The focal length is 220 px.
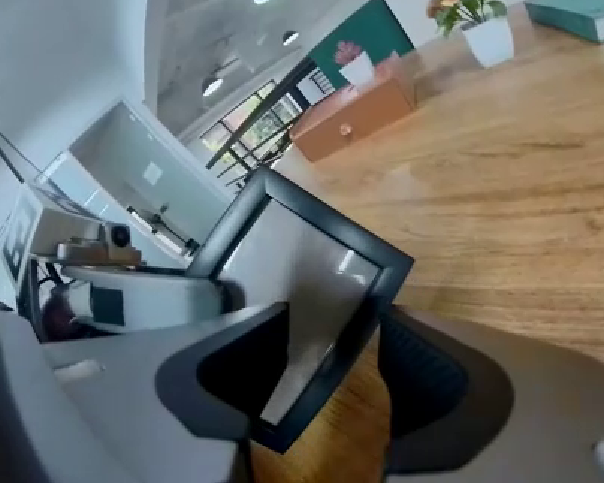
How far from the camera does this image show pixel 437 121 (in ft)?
0.753

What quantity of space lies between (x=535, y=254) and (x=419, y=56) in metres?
0.642

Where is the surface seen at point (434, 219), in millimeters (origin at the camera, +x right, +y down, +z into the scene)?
(109, -16, 167)

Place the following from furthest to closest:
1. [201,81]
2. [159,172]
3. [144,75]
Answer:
[201,81]
[159,172]
[144,75]

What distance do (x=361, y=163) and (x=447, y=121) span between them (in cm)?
13.6

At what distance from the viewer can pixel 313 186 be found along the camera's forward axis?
0.388 meters

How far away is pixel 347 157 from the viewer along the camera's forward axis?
0.357m

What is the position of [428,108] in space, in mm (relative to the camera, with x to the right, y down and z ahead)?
(183, -192, 261)

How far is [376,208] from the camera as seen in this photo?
0.230 m

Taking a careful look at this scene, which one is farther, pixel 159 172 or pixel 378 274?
pixel 159 172

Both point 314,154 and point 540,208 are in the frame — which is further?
point 314,154

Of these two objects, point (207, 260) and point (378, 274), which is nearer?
point (378, 274)

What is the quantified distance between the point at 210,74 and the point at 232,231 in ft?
19.065

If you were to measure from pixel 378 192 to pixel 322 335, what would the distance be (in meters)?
0.181

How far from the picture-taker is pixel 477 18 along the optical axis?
15.2cm

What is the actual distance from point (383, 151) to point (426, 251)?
0.187 metres

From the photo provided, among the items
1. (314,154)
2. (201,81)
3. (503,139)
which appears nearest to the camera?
(503,139)

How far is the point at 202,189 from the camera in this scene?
9.682ft

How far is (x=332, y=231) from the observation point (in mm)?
110

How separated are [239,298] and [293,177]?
1.348 ft

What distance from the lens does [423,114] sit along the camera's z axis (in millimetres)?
262

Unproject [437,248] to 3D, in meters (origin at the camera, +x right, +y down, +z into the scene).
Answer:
(0.100, 0.009, 0.151)

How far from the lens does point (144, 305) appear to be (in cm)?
10.6
